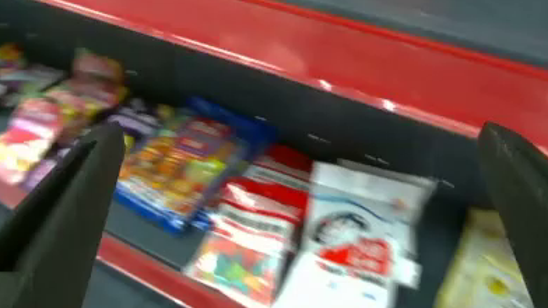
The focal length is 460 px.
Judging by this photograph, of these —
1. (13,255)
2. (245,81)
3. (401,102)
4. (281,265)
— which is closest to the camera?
(13,255)

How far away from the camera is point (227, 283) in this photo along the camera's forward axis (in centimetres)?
59.0

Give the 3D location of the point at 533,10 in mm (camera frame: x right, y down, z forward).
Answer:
(146, -81, 262)

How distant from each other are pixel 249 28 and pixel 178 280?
1.402 ft

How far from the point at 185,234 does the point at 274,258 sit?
0.140 metres

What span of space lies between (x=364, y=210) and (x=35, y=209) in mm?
565

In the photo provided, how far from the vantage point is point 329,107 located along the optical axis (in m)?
0.715

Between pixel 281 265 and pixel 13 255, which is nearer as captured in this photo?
pixel 13 255

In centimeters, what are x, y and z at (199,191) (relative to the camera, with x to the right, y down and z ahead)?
(-10.9, 5.5, 67.8)

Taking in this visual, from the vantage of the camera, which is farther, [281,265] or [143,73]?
[143,73]

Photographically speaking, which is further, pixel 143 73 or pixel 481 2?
pixel 143 73

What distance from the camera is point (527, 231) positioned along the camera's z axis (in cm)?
10.4

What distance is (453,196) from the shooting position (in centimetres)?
70.7

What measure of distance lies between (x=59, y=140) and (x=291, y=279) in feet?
1.545

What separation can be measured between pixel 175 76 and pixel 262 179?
276 millimetres

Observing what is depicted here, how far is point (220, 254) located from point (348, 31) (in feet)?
1.404

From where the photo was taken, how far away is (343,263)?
583 mm

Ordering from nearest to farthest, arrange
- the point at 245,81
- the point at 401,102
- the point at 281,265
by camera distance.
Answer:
the point at 401,102 < the point at 281,265 < the point at 245,81

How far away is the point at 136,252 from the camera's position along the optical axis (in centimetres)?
63.7

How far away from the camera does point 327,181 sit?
0.653 meters

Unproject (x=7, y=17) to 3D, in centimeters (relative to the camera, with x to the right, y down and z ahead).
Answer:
(-56.7, -29.1, 96.8)

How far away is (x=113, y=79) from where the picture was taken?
917mm

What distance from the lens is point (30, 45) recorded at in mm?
980
